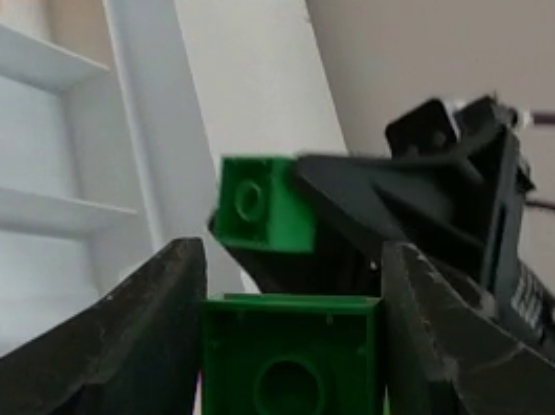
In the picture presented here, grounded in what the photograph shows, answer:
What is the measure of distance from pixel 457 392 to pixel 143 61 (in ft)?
1.49

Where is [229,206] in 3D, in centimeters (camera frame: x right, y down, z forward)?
(-1.6, -0.1, 28.0)

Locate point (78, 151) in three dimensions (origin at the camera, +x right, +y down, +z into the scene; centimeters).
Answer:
(-10.2, -2.9, 43.1)

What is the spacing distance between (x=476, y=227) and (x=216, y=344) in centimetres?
21.1

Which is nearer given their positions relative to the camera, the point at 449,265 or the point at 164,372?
the point at 164,372

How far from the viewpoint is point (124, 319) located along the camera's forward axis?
0.11m

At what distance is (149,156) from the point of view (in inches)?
19.65

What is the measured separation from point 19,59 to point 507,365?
1.162 ft

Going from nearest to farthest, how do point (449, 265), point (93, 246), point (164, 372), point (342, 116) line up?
point (164, 372) → point (449, 265) → point (93, 246) → point (342, 116)

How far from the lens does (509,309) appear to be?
12.60 inches

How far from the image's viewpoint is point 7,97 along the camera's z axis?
15.85 inches

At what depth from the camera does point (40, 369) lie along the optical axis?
9.0 centimetres

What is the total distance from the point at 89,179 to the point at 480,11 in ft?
1.91

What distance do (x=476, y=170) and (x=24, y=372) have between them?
275 mm

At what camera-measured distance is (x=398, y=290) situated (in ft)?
0.38

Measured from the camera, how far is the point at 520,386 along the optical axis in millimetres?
80

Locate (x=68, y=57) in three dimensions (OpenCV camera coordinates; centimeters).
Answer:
(-10.3, -7.4, 40.8)

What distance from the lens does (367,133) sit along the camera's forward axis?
2.994 ft

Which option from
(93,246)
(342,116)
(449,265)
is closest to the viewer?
(449,265)

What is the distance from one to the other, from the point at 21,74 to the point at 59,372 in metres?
0.35

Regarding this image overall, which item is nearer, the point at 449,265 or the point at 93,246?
the point at 449,265

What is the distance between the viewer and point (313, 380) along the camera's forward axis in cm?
12.9

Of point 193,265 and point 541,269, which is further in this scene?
point 541,269
